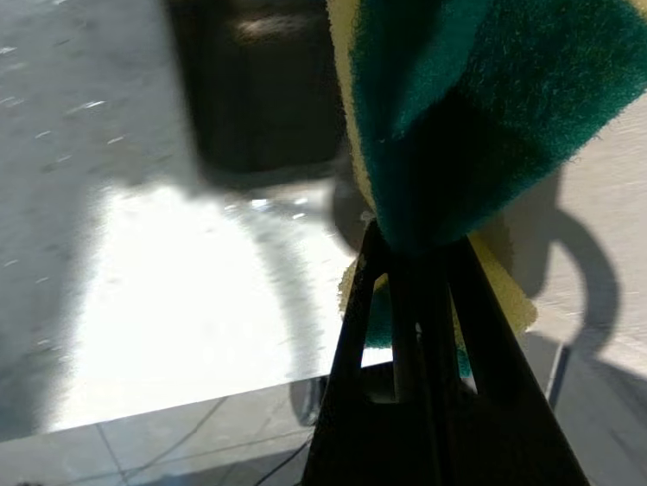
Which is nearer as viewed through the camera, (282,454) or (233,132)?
(233,132)

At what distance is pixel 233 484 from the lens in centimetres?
154.8

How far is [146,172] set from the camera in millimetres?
185

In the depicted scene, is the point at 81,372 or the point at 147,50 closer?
the point at 147,50

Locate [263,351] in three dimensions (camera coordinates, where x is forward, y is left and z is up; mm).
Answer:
(235, 25, -45)

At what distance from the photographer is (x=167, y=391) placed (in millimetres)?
237

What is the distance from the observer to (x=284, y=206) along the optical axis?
0.660 feet

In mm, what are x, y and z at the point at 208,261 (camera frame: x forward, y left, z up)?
(207, 41, -7)

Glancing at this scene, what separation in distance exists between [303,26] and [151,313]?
11.7cm

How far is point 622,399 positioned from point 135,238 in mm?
784

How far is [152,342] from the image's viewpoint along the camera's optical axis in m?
0.221

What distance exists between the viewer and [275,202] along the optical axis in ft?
0.655

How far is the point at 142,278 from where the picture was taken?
0.205 meters

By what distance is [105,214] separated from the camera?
190 mm

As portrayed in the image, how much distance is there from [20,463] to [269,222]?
1435 millimetres

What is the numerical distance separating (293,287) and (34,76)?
0.360 ft

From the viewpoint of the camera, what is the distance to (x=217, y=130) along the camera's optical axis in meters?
0.182

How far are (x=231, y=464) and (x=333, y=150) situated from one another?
4.879ft

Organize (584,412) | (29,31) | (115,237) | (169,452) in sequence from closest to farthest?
(29,31)
(115,237)
(584,412)
(169,452)

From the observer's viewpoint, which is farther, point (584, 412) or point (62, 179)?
point (584, 412)

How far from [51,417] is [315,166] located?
0.149 m

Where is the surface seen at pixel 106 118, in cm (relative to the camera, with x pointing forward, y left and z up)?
(17.3, 6.4, 3.7)

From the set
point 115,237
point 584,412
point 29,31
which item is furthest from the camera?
point 584,412
